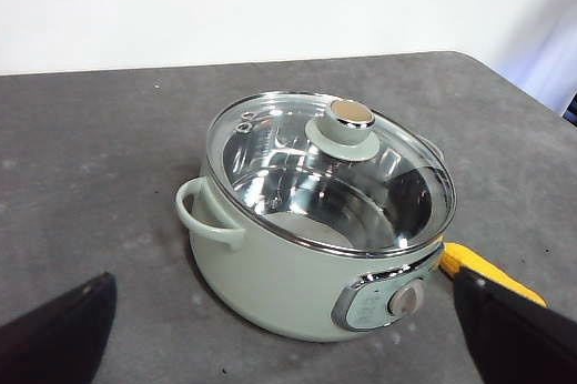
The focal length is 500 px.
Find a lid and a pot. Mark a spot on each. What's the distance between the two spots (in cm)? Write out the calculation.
Lid: at (364, 198), depth ≈ 56.1 cm
Pot: at (323, 209), depth ≈ 58.8 cm
Gap in the image plane ≈ 4.6 cm
Depth gap = 58.8 − 56.1 = 2.7 cm
Straight-line distance = √(gap in the image plane² + depth gap²) = √(4.6² + 2.7²) = 5.3 cm
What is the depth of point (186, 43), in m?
0.82
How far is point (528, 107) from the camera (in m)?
1.00
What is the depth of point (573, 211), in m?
0.75
